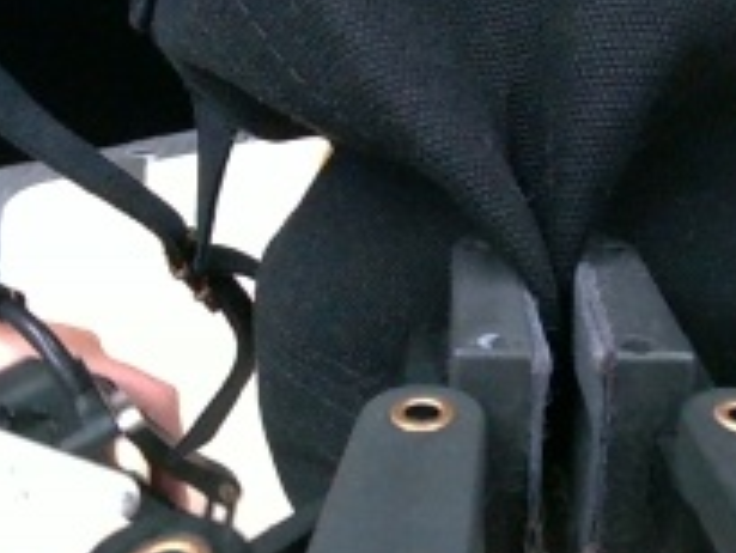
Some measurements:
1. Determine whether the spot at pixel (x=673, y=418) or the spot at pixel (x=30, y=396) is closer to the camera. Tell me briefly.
The spot at pixel (x=673, y=418) is closer to the camera.
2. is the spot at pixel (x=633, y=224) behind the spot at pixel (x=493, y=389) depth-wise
yep
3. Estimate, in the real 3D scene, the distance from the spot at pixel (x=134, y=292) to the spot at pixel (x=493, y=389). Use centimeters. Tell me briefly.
~47.1 cm
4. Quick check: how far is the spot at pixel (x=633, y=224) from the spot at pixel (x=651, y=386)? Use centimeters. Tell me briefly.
Close to 3.6 cm.
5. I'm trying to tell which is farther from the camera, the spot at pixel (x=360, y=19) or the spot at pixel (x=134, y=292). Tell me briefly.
Probably the spot at pixel (x=134, y=292).
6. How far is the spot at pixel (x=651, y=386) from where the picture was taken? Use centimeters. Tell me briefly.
That's 7.3 cm.
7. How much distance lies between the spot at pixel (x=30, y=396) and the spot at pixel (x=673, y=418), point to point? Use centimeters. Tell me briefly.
The distance is about 21.1 cm.
